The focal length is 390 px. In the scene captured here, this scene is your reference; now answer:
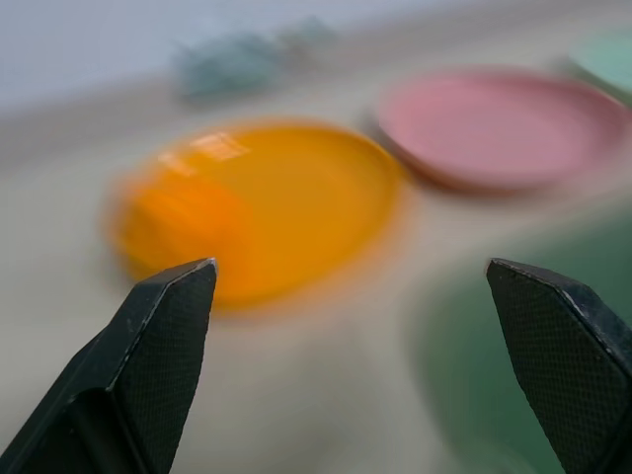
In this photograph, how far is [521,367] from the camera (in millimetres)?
86

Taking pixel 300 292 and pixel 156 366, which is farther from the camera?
pixel 300 292

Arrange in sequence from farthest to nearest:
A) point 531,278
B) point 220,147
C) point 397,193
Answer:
point 220,147
point 397,193
point 531,278

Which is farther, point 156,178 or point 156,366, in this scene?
point 156,178

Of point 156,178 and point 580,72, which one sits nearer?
point 156,178

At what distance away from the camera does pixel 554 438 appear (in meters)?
0.073

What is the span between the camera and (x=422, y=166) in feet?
0.929

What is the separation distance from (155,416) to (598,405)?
0.073 m

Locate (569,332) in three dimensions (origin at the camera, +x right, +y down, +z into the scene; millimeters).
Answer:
(45, 17, 69)

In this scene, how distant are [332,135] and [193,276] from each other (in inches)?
10.28

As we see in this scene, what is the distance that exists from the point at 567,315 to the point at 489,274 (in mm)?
31

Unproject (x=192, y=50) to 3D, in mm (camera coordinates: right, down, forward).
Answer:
(-168, -254, 525)

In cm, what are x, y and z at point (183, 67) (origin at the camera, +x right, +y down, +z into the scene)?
(-18.2, -23.4, 53.1)

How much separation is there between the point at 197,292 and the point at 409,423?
0.118m

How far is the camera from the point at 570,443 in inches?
2.72

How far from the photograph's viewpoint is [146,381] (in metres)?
0.064

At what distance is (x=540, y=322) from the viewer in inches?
3.07

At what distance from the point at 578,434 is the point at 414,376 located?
0.114 m

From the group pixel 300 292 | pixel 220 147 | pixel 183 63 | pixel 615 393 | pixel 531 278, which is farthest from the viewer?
pixel 183 63

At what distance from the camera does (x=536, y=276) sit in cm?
8.1

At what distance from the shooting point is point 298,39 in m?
0.570

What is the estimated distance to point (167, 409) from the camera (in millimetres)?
70

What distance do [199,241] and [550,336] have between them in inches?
6.57
